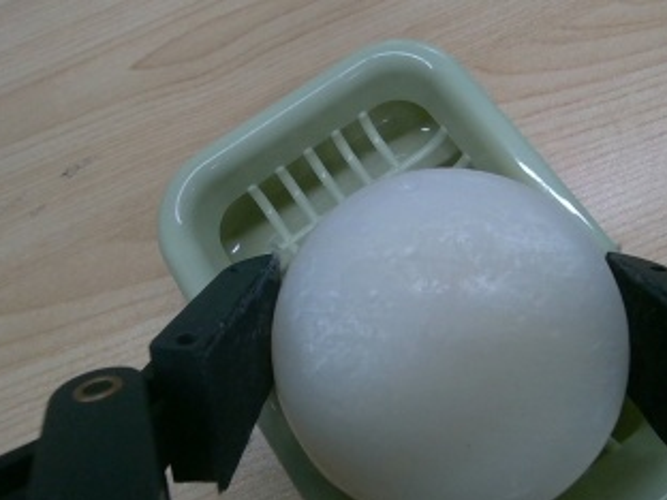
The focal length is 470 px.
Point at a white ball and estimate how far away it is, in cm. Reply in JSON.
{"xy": [452, 349], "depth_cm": 6.8}
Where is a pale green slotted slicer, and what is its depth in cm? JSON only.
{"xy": [394, 114], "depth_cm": 12.5}
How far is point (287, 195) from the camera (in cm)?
12.7
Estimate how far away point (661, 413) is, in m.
0.080
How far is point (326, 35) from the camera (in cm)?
15.3
